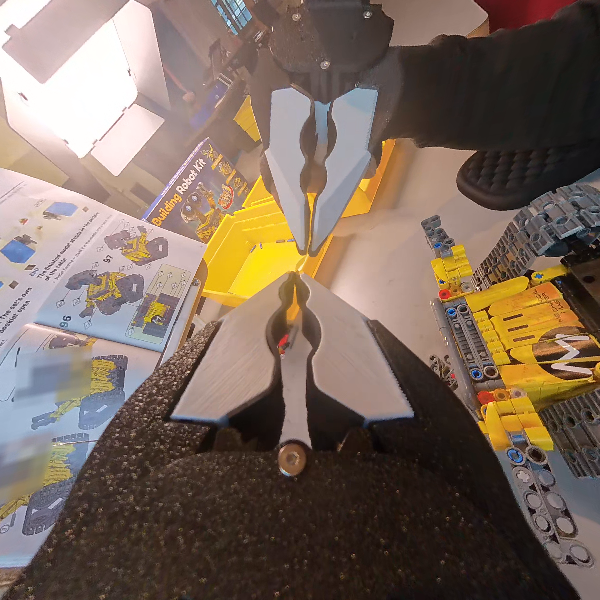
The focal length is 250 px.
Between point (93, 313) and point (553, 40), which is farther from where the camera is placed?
point (93, 313)

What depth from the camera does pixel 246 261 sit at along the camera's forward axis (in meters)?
0.656

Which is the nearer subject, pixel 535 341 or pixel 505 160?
pixel 535 341

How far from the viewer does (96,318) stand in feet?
0.932

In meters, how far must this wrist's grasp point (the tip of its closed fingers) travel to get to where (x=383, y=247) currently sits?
0.290

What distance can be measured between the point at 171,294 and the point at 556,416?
378mm

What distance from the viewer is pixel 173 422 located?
6.3cm

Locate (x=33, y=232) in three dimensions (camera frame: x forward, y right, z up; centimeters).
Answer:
(30.2, -31.9, 8.0)

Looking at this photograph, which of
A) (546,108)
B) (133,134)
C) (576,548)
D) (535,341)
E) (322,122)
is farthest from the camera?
(133,134)

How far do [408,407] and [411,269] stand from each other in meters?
0.319

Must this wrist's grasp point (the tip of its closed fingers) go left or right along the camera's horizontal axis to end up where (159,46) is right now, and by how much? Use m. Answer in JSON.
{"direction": "left", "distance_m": 0.242}

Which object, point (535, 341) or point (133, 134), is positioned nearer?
point (535, 341)

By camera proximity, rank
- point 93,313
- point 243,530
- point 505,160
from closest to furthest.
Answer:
point 243,530 < point 93,313 < point 505,160

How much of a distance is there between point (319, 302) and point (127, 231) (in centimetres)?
36.5

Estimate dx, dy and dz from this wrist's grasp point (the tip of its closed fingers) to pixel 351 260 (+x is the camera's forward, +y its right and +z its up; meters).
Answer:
(0.278, 0.088, 0.053)

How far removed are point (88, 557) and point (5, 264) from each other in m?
0.380

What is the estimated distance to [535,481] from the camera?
0.366 ft

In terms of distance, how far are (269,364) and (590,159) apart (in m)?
0.405

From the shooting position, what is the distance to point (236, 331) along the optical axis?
91mm

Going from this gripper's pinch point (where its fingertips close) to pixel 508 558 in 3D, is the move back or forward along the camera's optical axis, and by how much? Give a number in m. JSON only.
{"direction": "back", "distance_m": 0.113}

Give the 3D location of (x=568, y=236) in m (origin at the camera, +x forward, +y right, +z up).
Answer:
(0.166, 0.177, 0.042)

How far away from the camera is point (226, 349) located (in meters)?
0.083

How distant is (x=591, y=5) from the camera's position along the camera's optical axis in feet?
0.639

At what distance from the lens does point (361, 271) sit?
1.325 feet

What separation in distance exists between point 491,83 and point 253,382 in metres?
0.310

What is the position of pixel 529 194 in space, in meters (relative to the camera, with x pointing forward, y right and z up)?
(0.289, 0.263, 0.121)

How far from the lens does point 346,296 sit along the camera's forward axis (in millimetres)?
397
